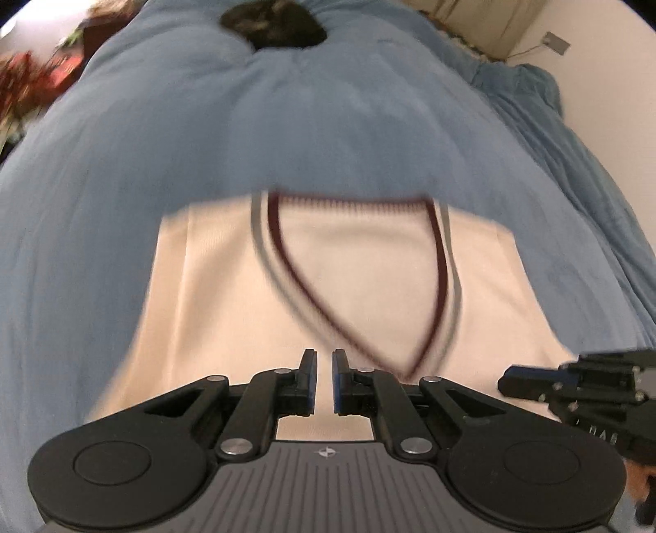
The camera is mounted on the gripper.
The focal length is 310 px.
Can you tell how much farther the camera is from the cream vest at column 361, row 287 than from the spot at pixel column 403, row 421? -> 0.175 m
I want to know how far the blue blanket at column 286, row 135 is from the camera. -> 0.324 m
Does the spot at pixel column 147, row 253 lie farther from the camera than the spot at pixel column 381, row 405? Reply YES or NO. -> YES
